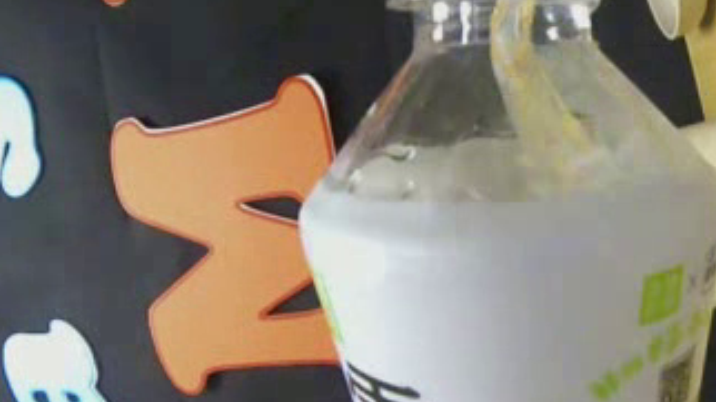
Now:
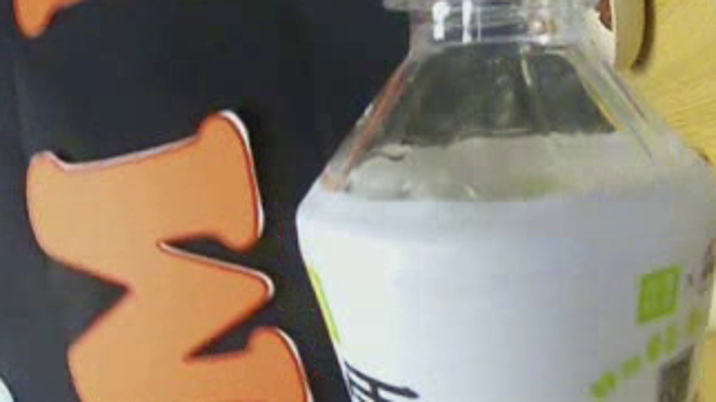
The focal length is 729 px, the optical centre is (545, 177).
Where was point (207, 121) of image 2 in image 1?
[285, 83]
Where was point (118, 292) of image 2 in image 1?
[198, 251]
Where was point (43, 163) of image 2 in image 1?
[127, 128]
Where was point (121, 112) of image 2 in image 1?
[201, 78]
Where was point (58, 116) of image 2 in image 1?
[142, 82]
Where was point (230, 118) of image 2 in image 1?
[307, 81]
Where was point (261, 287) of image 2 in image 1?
hidden
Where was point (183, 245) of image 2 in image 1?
[261, 205]
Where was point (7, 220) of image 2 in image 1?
[93, 184]
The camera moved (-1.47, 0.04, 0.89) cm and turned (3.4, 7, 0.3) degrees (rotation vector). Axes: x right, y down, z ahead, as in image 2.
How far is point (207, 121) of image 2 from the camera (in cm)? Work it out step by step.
Same point in image 1: (285, 83)
Lens distortion: too large to triangulate
Depth by eye ~ 66.3 cm
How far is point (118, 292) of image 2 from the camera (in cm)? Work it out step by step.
Same point in image 1: (198, 251)
Lens distortion: too large to triangulate
Depth by eye ~ 66.5 cm
